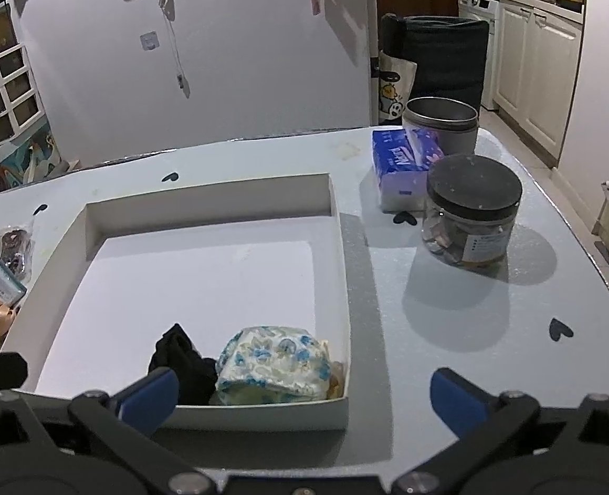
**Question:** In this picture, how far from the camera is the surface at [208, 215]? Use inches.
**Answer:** Around 18.4 in.

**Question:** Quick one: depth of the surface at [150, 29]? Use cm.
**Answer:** Around 102.5 cm.

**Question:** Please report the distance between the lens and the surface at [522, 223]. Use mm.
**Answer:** Around 416 mm.

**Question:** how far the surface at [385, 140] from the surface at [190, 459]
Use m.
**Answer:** Around 0.417 m.

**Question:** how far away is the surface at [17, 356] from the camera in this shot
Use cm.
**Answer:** Around 17.4 cm.

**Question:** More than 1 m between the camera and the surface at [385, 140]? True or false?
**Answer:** False.

